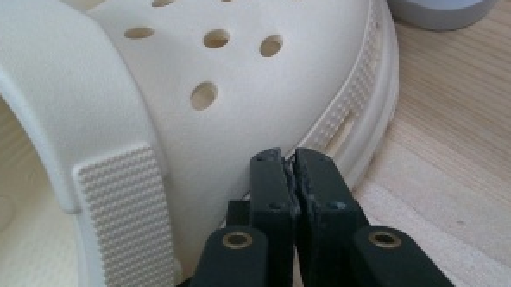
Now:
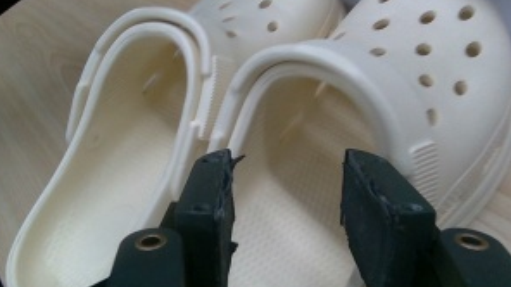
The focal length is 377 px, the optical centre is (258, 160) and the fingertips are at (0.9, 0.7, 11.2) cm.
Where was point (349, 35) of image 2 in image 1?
out of view
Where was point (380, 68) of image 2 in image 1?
[48, 42]
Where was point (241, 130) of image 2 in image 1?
out of view
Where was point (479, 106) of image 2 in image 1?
[294, 71]
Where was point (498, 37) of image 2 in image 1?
out of view
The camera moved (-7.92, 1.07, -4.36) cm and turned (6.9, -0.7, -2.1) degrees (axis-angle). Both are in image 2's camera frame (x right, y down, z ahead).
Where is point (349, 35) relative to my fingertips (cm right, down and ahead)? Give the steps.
Match in image 1: out of view, so can't triangulate
Depth: about 18.1 cm
Right of the camera = (x - centre x) * depth / focal length = (349 - 258) * 18.1 / 377 = 4.4 cm
Down from the camera = (y - centre y) * depth / focal length = (35 - 160) * 18.1 / 377 = -6.0 cm
From the fingertips = (right, down, depth) - fingertips = (4.4, -6.0, 18.1) - (0.9, 0.7, 11.2) = (3.5, -6.7, 6.9) cm
Between the fingers? no
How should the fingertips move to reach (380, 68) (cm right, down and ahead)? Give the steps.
Match in image 1: (48, 42)
Lens distortion: small
With the camera's turn undone = (48, 42) rotated by (-6.9, 0.7, 2.1) degrees = (64, 84)
Disparity in x = 64 - 380 = -316 px
Pixels from centre = 64 - 258 = -194 px
Depth = (focal length * move right - pixels from centre * move ahead) / disparity = (377 * (-7.92) - (-194) * (-4.36)) / (-316) = (-2985.84 - 845.84) / (-316) = -3831.68 / (-316) = 12.1 cm
Right of the camera = (x - centre x) * depth / focal length = (380 - 258) * 12.1 / 377 = 3.9 cm
Down from the camera = (y - centre y) * depth / focal length = (68 - 160) * 12.1 / 377 = -3.0 cm
From the fingertips = (right, down, depth) - fingertips = (3.9, -3.0, 12.1) - (0.9, 0.7, 11.2) = (3.0, -3.7, 0.9) cm
Between the fingers? no
